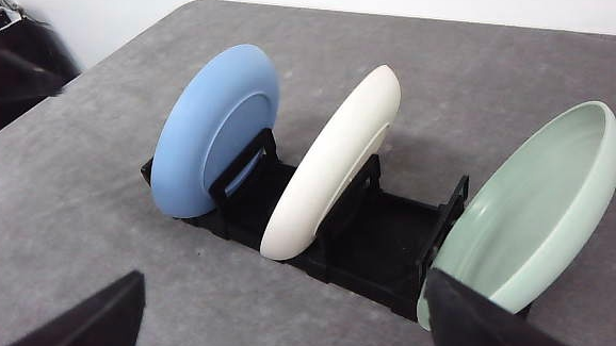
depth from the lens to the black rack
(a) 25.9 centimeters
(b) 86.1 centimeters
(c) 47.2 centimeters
(c)

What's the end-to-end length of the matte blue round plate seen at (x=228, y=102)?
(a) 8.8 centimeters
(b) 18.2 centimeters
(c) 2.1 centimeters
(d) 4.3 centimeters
(b)

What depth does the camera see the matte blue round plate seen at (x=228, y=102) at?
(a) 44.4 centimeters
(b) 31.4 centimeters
(a)

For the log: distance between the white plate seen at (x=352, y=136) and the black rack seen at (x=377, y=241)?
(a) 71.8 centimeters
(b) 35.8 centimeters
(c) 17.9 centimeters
(c)

